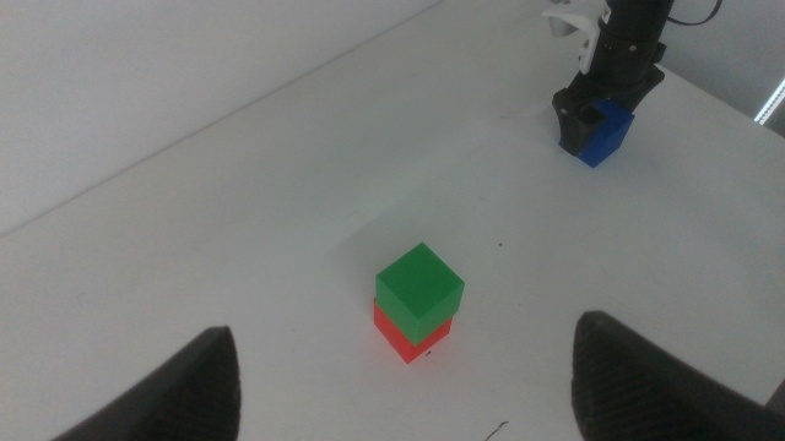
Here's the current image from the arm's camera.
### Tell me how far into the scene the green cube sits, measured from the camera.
42.3 cm

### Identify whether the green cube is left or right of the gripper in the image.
right

